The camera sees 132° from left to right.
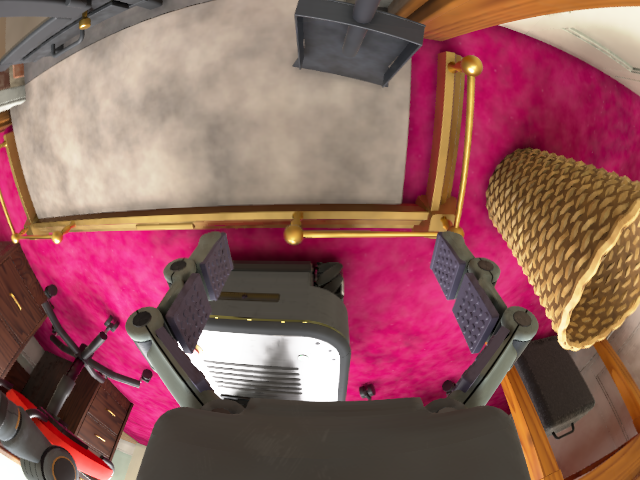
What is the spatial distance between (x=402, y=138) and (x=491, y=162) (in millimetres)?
233

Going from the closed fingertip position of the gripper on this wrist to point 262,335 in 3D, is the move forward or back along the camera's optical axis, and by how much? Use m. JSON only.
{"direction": "forward", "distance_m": 0.327}

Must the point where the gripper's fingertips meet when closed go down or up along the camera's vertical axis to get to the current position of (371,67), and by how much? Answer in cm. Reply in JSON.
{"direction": "up", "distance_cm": 27.7}

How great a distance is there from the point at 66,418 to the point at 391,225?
188.6 cm

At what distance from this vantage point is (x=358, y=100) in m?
0.466

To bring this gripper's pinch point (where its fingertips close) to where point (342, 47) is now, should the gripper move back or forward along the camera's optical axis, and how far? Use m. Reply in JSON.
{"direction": "forward", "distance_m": 0.171}

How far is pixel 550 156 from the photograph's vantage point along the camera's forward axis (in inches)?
16.03

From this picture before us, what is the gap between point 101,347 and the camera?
1001 millimetres

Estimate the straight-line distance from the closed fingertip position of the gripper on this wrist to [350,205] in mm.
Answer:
456

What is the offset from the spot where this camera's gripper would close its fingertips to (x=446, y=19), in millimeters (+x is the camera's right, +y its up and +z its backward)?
(165, 303, -126)

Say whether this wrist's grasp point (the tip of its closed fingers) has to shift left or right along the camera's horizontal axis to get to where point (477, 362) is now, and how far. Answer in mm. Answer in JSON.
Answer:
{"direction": "right", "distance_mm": 39}

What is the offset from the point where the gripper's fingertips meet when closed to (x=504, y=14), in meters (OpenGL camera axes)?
(0.201, 0.258, -0.049)

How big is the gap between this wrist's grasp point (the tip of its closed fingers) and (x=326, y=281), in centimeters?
46.5

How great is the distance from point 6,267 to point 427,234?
1509mm

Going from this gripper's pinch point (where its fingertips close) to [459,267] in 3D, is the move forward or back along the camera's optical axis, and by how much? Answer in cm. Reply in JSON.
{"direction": "back", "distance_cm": 3.1}

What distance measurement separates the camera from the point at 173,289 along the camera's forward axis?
0.097 m

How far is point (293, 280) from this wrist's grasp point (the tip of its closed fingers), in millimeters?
439

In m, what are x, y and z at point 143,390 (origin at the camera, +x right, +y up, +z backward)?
(-1.001, -0.854, -1.195)

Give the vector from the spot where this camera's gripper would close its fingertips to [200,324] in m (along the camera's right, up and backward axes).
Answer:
(-0.056, -0.030, 0.035)

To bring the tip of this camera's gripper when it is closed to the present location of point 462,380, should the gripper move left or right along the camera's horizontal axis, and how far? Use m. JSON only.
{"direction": "right", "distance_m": 0.034}
